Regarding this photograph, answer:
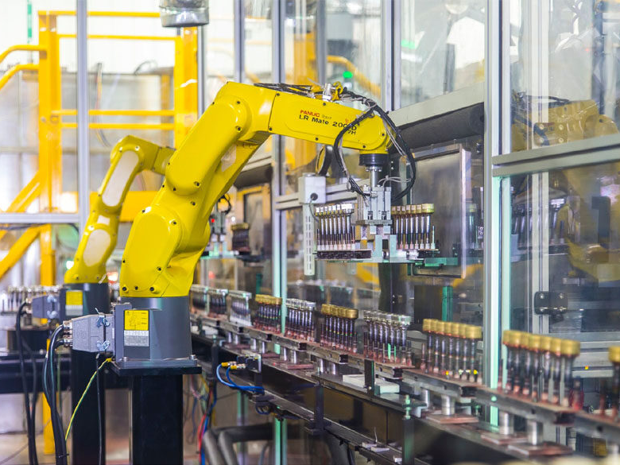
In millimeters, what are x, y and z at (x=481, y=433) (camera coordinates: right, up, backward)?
(481, -565, -2416)

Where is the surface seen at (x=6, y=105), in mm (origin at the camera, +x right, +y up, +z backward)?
(-2386, 1001, -6869)

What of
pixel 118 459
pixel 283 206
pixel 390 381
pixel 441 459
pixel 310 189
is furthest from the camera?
pixel 118 459

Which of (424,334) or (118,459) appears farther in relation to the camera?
(118,459)

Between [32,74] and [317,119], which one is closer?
[317,119]

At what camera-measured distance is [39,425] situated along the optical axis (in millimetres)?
6606

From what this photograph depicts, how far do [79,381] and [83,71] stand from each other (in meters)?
2.62

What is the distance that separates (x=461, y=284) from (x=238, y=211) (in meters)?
2.97

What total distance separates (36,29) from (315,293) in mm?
3654

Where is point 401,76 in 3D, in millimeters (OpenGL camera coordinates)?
(390, 662, -3663)

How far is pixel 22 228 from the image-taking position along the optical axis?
6700 millimetres

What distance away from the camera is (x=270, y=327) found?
4429 millimetres

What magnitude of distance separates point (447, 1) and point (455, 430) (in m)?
1.74

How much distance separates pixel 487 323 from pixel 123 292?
158cm

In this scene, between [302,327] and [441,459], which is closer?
[441,459]

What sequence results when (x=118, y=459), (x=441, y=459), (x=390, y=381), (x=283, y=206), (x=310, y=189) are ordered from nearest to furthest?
1. (x=441, y=459)
2. (x=390, y=381)
3. (x=310, y=189)
4. (x=283, y=206)
5. (x=118, y=459)

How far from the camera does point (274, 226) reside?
5073 millimetres

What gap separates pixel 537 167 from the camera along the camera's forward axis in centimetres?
256

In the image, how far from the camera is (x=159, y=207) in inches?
139

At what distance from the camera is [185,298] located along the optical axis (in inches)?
146

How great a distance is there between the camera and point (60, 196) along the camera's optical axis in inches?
265

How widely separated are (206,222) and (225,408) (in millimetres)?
2862

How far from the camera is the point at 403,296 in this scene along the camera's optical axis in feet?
11.6
